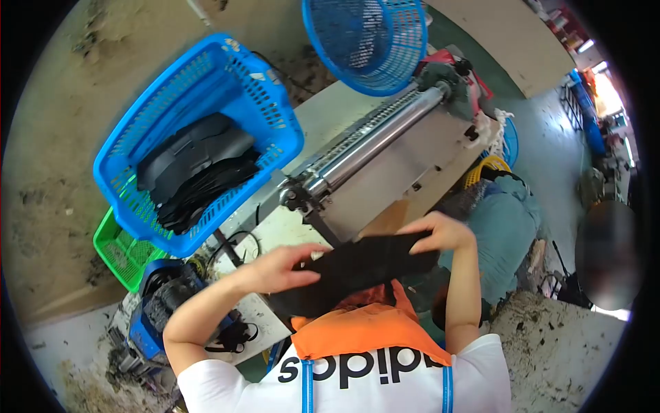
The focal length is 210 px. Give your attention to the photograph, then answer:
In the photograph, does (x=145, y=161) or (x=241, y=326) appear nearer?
(x=145, y=161)

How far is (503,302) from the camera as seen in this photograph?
1178 mm

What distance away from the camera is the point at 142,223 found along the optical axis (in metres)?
0.425

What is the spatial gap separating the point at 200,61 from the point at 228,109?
0.188m

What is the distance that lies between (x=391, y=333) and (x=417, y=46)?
0.904m

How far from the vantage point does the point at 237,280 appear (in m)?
0.263

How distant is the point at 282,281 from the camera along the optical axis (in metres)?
0.272

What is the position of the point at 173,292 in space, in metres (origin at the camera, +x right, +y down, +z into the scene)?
(-0.395, 0.211, 0.432)

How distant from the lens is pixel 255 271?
0.879 feet

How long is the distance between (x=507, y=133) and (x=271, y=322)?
1.985 m

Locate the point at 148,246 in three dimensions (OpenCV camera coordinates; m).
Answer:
(-0.731, 0.139, 0.659)

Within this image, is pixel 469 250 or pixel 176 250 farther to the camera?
pixel 176 250

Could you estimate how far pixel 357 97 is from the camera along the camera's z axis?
662 millimetres

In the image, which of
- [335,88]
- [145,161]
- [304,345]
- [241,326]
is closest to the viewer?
[304,345]

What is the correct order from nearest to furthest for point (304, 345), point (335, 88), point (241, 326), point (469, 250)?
point (304, 345) < point (469, 250) < point (241, 326) < point (335, 88)

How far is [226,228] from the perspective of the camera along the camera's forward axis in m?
0.645

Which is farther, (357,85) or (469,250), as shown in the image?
(357,85)

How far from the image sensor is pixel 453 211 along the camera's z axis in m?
0.862

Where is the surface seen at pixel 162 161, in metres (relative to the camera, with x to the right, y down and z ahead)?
(-0.468, -0.152, 0.477)

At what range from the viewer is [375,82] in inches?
24.09

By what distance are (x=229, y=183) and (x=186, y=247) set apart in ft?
0.742

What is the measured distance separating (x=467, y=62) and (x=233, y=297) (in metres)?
0.674

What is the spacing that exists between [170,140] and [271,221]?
0.414m
